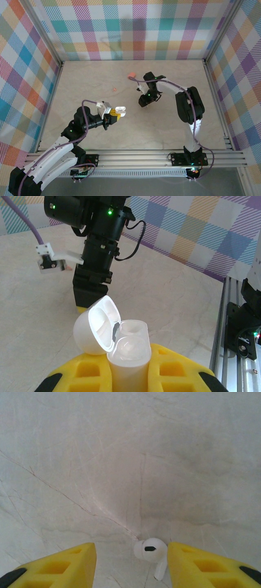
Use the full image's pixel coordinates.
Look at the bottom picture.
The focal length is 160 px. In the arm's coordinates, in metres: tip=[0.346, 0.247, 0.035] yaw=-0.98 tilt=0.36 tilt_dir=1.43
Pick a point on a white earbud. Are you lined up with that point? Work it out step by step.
White earbud: pixel (150, 551)
Going straight down, the gripper lands at: (139, 533)
Gap right in the picture ≈ 0.009 m
Gap up in the picture ≈ -0.006 m
Picture right, in the arm's axes = (cos(yaw), sin(yaw)) = (cos(-0.98), sin(-0.98)) = (0.557, -0.830)
Picture up, in the arm's axes = (-sin(yaw), cos(yaw)) = (0.830, 0.557)
Move = gap right × picture right + gap up × picture up = 0.009 × (0.557, -0.830) + (-0.006) × (0.830, 0.557) = (0.000, -0.011) m
New position = tip + move = (0.346, 0.247) + (0.000, -0.011) = (0.346, 0.236) m
Distance to move = √(0.000² + (-0.011)²) = 0.011 m
Lined up (within 0.02 m)? 0.011 < 0.02, so yes
